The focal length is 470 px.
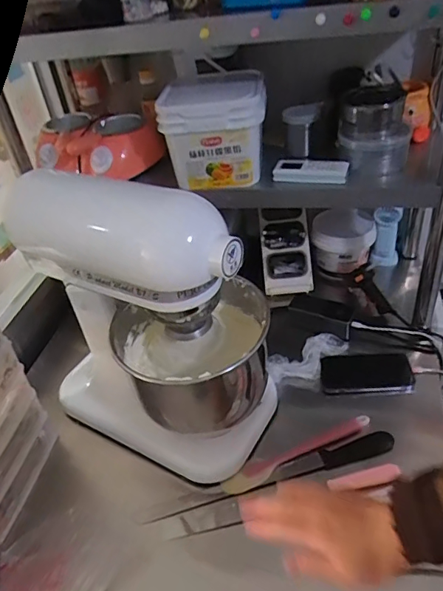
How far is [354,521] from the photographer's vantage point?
43.4cm

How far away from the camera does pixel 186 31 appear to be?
2.526 feet

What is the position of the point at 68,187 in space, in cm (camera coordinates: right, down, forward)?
(-19.7, -13.9, 60.2)

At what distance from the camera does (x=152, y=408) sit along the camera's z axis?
2.239 ft

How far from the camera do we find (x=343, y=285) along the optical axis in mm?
1008

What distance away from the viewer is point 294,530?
0.459m

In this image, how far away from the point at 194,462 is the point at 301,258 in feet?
1.574

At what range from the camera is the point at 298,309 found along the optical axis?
927 mm

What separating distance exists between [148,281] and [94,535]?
38.7 cm

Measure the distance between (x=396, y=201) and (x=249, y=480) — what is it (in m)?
0.490

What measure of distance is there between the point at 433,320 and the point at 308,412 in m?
0.445

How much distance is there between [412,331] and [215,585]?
1.815 feet

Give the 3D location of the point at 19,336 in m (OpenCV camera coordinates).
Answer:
(-0.414, 0.084, 0.961)

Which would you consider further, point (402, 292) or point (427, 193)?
point (402, 292)

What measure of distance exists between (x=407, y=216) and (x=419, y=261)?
0.147 m

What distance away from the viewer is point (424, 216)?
951 mm

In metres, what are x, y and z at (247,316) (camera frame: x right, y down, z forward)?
(0.042, 0.034, 0.757)

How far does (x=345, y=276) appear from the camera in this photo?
1016 millimetres

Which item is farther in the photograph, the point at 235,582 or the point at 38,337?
the point at 38,337

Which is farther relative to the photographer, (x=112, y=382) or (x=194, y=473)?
(x=112, y=382)

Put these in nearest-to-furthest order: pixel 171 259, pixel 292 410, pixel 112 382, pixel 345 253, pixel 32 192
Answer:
pixel 171 259
pixel 32 192
pixel 112 382
pixel 345 253
pixel 292 410

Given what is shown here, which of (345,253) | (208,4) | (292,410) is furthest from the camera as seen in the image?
(292,410)

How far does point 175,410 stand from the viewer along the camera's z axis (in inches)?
27.14
